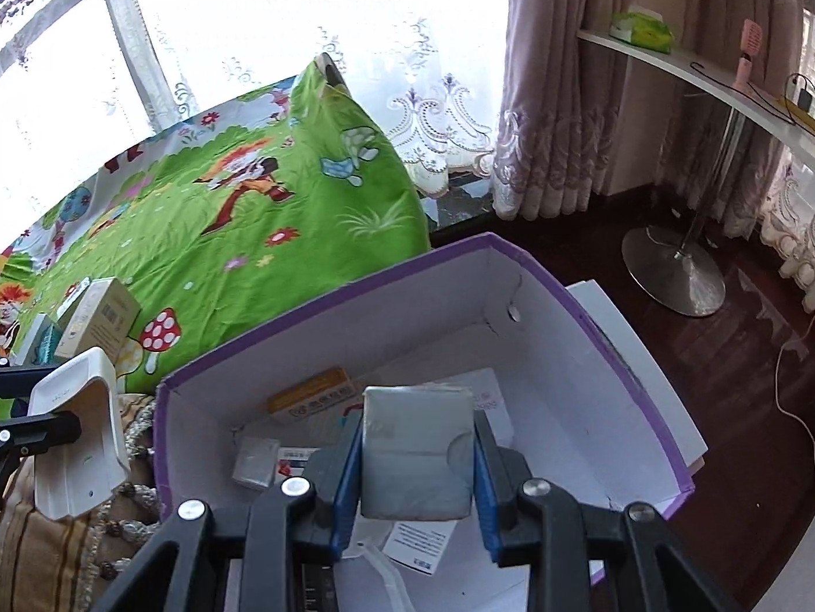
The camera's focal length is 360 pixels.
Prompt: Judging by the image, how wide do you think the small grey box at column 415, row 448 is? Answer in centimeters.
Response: That'd be about 3.2 cm.

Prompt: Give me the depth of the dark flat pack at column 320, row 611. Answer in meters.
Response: Maybe 0.187 m.

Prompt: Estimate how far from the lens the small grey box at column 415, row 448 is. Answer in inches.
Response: Somewhere near 3.9 in.

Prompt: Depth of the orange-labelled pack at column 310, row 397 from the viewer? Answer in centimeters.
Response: It's about 30.1 cm away.

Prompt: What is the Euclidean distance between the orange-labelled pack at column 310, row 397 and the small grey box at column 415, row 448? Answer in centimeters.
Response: They're about 22.5 cm apart.

